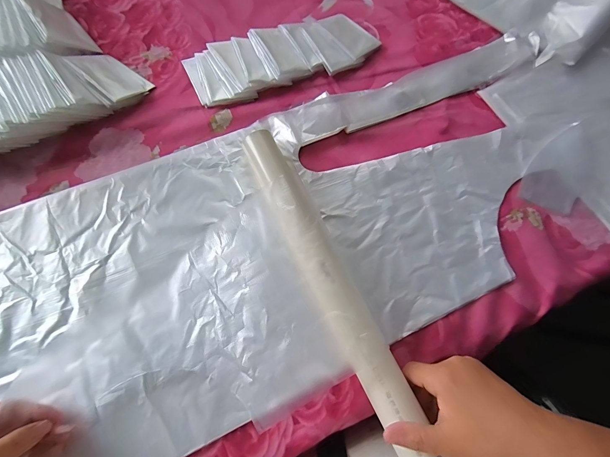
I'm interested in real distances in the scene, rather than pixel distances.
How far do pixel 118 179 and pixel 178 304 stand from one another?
0.169 meters

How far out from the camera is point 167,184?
1.186 feet

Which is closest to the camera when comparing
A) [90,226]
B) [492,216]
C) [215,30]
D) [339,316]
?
[339,316]

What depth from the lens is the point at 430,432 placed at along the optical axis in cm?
24.7

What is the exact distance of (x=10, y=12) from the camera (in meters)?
0.353

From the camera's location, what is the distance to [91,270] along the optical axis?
32.2 cm

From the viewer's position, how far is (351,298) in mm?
297

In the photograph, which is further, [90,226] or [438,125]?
[438,125]

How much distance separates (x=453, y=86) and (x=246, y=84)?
0.286m

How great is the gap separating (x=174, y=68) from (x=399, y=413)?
1.578 feet

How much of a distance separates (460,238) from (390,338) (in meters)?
0.147

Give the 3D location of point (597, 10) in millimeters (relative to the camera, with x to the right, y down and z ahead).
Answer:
(408, -304, 434)

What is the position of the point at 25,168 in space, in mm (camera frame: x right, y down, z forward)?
(-319, -68, 348)

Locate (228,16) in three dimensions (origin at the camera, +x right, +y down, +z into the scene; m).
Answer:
(-0.112, -0.311, 0.450)

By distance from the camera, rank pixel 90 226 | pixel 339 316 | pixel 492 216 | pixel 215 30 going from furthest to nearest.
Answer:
1. pixel 215 30
2. pixel 492 216
3. pixel 90 226
4. pixel 339 316

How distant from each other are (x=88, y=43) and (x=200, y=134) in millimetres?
200

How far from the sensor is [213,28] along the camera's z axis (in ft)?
1.444

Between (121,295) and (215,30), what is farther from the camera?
(215,30)

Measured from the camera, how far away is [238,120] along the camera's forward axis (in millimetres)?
395

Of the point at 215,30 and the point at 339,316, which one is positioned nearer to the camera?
the point at 339,316

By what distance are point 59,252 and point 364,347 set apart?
1.079 ft

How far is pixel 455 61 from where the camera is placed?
43.6 cm

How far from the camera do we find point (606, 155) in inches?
15.91
